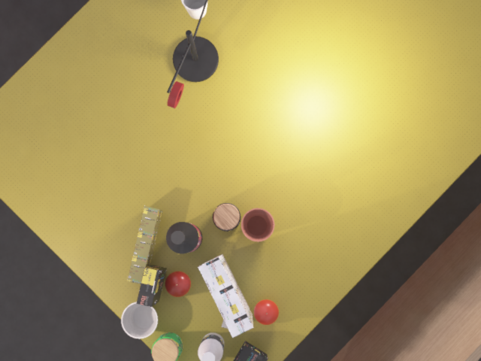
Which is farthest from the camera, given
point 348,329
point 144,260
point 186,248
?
point 348,329

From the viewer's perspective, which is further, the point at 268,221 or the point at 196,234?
the point at 268,221

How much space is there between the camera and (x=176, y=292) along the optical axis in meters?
1.86

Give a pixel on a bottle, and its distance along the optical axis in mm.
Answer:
(183, 238), 1628 mm

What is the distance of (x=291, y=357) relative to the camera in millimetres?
2717

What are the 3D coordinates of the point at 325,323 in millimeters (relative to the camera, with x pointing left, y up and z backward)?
(-314, -531, -2726)

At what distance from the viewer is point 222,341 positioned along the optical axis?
185.3 cm

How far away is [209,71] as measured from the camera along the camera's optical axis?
1949 mm

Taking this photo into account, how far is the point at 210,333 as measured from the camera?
6.220ft

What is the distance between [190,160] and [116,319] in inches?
40.32

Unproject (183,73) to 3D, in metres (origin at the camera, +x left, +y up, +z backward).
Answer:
(0.152, 0.284, -1.949)

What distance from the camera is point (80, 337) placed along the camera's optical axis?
2.73 meters

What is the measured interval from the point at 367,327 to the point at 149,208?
1.15 m

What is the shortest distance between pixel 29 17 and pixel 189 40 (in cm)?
131.2

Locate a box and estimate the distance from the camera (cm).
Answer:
(227, 295), 161.7 cm

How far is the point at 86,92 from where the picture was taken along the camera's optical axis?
1961 millimetres

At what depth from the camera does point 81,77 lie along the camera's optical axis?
1964mm

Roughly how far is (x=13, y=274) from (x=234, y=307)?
1.41 m

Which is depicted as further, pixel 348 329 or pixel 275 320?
pixel 348 329
